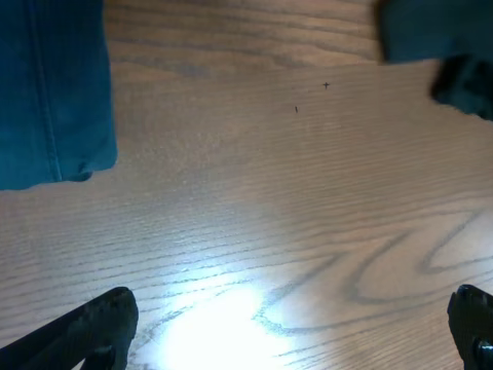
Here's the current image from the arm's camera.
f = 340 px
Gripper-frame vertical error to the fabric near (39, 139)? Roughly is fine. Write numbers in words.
up: two centimetres
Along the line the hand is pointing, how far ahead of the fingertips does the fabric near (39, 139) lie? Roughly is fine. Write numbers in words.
nine centimetres
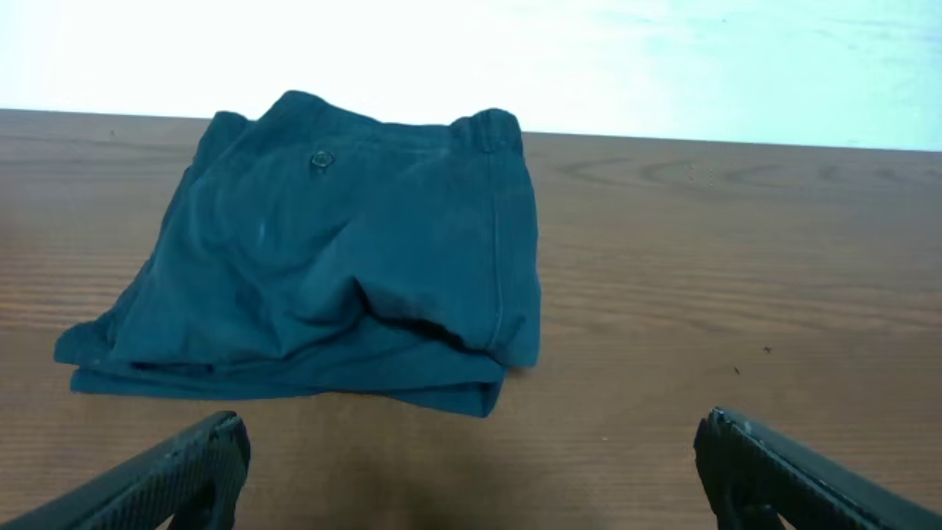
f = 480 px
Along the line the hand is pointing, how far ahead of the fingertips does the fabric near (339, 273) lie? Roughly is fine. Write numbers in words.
fifteen centimetres
